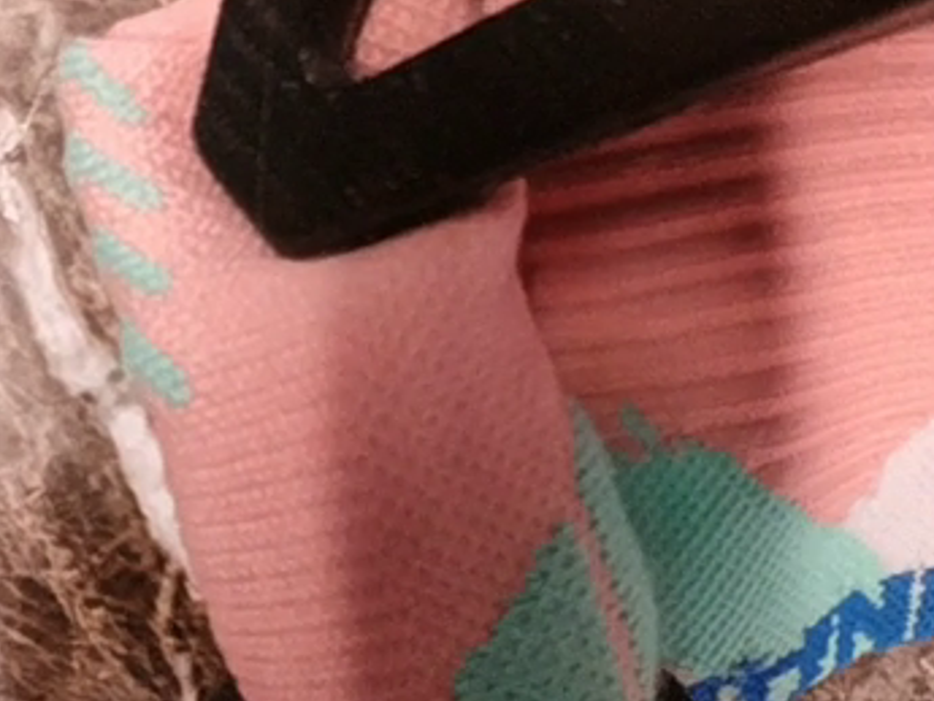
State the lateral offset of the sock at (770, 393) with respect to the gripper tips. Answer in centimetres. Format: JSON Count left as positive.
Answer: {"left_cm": -3.2}
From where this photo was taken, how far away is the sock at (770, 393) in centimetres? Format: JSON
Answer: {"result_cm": 8.6}
